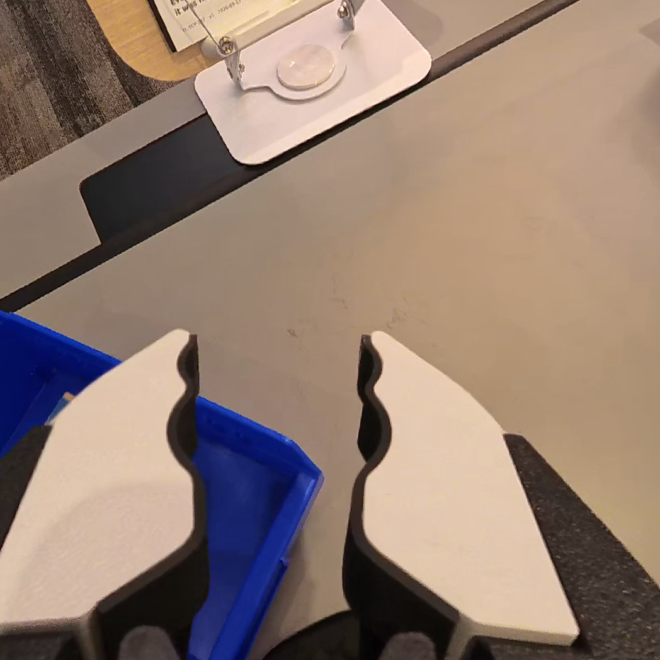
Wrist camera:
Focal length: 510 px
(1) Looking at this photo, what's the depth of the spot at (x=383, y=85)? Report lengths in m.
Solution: 0.547 m
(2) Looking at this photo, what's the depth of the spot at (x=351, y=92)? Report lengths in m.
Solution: 0.550 m
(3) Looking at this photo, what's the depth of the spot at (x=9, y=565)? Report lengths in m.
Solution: 0.061 m
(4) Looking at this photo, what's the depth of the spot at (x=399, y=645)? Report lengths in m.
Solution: 0.058 m
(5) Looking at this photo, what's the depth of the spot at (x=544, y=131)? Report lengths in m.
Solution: 0.503 m
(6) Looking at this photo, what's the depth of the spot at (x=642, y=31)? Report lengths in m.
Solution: 0.537 m
